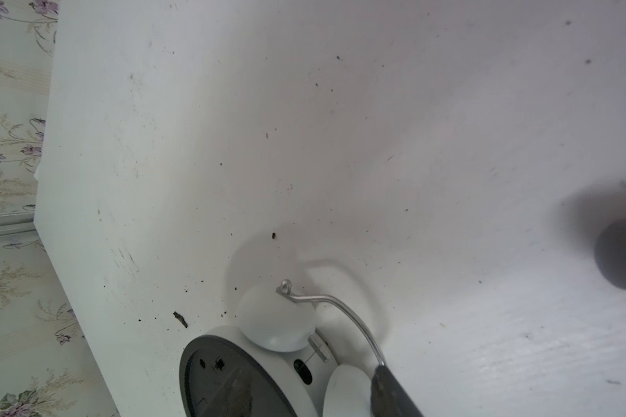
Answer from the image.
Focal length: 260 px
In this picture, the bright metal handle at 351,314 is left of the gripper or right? right
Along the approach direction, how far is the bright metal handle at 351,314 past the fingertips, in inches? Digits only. 2.4
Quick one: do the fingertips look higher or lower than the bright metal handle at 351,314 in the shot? lower
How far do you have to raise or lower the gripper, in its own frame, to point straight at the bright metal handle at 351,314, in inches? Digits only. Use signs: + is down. 1.2
